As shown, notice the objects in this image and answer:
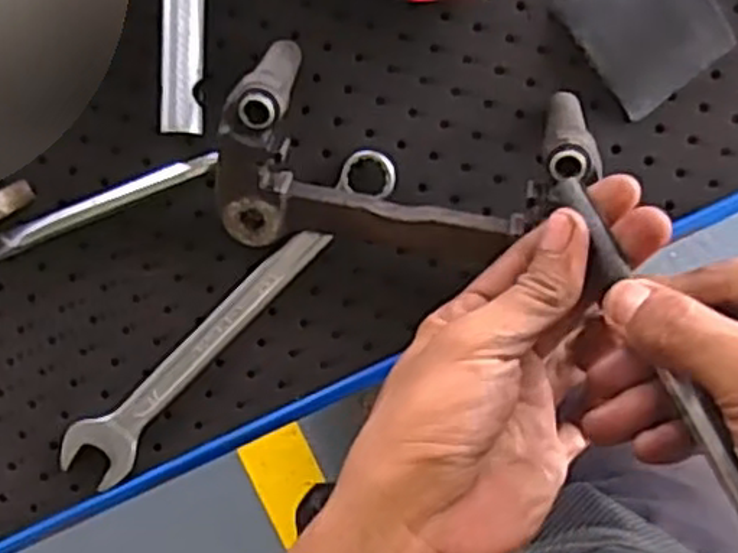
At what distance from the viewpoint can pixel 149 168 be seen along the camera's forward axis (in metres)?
0.432

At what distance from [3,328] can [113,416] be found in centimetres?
6.9

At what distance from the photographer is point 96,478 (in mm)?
427

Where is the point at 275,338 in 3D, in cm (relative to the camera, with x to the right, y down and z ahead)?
(-4.5, 3.0, 42.9)

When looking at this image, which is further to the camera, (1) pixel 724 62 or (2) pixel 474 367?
(1) pixel 724 62

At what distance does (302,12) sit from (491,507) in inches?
9.73

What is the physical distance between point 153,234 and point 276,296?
65mm

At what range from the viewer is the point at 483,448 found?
12.07 inches

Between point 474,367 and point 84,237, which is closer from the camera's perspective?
point 474,367

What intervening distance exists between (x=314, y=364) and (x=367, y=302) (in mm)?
39

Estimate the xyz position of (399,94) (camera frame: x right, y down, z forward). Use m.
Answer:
(0.014, -0.086, 0.428)

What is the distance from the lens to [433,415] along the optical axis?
0.304 meters

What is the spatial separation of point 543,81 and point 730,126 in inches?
3.51

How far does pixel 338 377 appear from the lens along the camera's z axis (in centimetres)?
42.7

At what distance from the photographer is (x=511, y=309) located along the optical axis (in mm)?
326

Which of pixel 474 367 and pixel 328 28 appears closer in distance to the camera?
pixel 474 367

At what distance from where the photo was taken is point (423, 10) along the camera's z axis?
16.73 inches

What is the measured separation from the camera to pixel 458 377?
12.18 inches

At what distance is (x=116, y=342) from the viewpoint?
0.430 meters

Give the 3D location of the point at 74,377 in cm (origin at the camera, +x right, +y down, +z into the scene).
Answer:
(-14.1, 4.9, 43.0)

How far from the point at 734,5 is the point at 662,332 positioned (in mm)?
209
